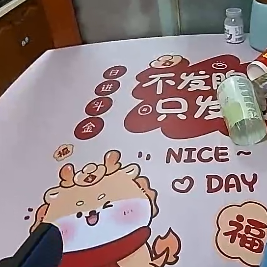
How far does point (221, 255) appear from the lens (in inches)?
12.21

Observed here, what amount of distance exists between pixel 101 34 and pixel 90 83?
299 millimetres

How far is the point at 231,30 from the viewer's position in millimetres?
697

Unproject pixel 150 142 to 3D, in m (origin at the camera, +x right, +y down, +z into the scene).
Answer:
(0.027, 0.014, 0.482)

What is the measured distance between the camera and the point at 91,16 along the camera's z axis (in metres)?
0.870

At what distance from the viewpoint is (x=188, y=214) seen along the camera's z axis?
36.3cm

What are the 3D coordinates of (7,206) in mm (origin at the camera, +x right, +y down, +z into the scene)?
(-201, 110, 436)

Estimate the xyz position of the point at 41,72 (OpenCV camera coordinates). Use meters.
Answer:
(-0.257, -0.166, 0.792)

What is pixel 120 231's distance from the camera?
1.197ft

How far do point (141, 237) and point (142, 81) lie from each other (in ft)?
1.223

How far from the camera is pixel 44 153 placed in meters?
0.515

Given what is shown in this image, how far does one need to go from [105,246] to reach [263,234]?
191mm

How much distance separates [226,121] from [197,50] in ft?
1.099

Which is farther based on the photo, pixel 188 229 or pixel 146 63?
pixel 146 63

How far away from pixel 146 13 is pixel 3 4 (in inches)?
59.41

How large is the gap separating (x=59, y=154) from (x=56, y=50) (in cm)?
50.8

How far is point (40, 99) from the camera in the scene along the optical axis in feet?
2.216

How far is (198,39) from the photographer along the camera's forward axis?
0.772m

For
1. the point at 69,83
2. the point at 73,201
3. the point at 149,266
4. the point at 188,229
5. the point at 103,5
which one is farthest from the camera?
the point at 103,5

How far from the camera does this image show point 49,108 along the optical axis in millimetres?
630

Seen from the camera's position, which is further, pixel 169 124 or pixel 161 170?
pixel 169 124

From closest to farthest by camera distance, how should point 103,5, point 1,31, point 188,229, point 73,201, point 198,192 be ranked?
point 188,229, point 198,192, point 73,201, point 103,5, point 1,31

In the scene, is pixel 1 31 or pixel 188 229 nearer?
pixel 188 229
